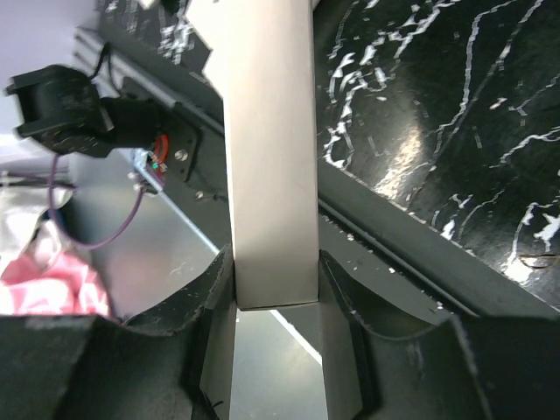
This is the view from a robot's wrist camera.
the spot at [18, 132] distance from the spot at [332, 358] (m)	0.371
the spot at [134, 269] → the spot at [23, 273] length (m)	0.244
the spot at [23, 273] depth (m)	0.628
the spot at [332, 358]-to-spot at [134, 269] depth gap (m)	0.462
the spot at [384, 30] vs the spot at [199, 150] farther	spot at [199, 150]
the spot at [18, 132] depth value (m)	0.327
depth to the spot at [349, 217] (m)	0.292
